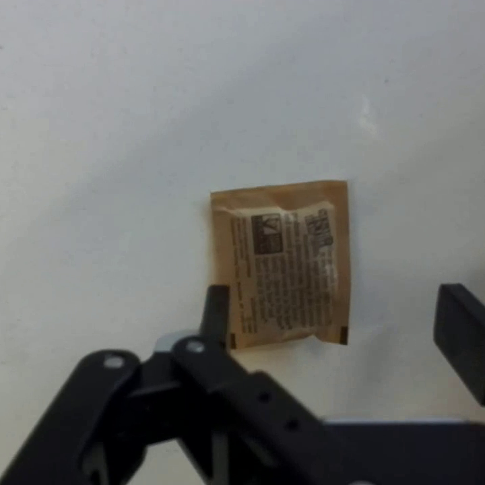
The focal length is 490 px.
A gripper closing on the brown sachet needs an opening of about 0.052 m.
